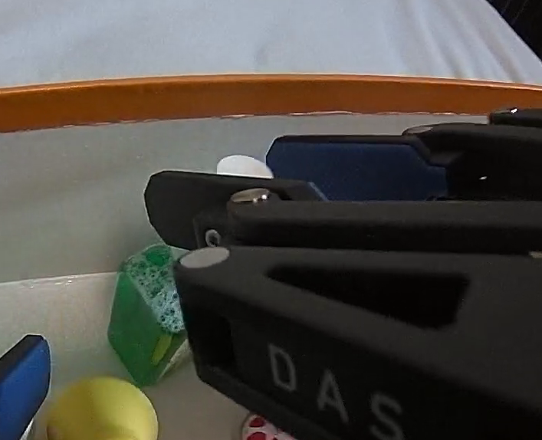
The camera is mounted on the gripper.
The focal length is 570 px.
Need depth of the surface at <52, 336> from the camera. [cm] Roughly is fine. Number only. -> 21
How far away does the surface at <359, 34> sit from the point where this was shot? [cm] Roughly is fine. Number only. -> 40
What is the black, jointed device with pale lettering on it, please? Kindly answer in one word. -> Gripper
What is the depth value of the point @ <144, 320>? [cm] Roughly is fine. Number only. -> 18
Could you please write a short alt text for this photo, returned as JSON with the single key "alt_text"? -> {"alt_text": "A black robotic gripper reaches into a pale container with an orange rim that holds several colourful items."}
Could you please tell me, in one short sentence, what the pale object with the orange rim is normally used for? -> It is normally used for holding things.
